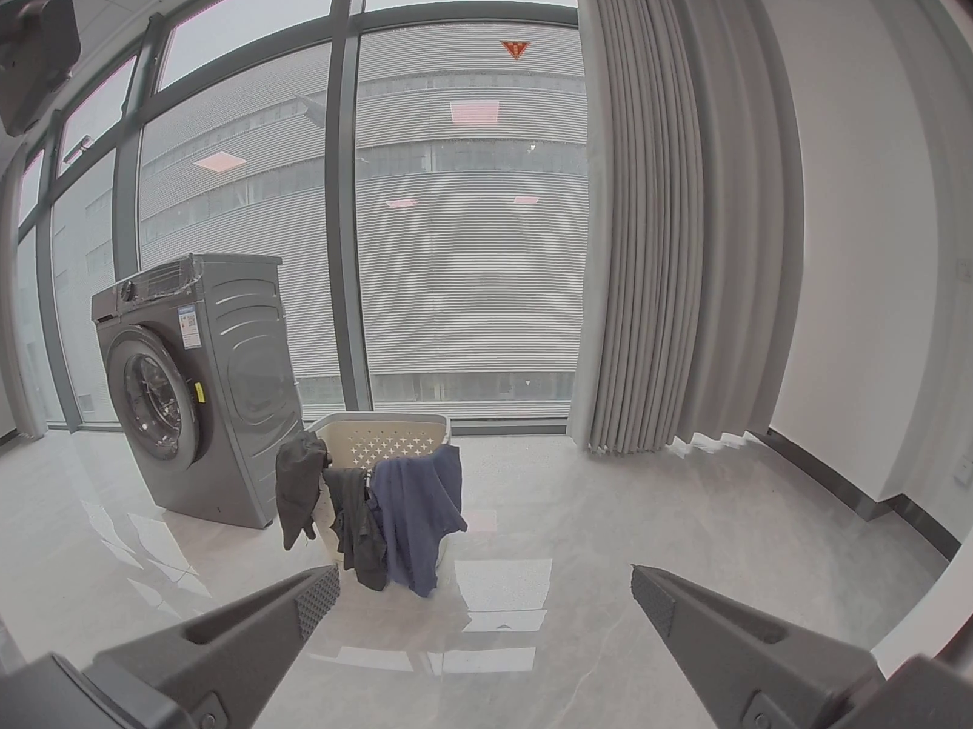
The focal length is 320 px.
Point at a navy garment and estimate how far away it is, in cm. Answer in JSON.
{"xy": [414, 490], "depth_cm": 62.3}
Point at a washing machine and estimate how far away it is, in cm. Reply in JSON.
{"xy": [192, 335], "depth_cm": 61.3}
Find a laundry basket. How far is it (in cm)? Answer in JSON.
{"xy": [358, 439], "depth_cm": 89.1}
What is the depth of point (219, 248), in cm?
119.3
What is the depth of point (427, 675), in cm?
50.4
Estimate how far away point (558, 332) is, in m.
1.403
